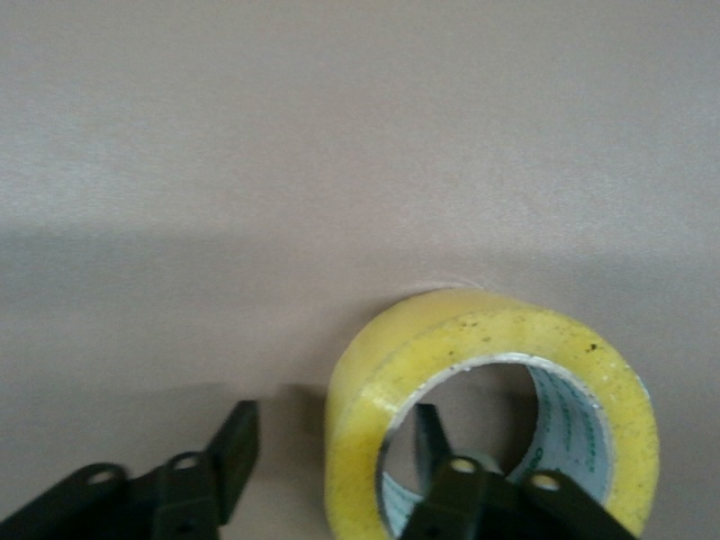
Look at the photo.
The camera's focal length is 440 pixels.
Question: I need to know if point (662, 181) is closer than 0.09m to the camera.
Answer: no

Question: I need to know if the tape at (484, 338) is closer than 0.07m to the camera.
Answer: no

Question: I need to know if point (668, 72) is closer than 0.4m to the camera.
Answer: yes

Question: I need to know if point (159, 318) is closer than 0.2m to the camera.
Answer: yes

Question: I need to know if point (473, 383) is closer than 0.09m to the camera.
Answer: no

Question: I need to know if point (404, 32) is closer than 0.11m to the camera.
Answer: no

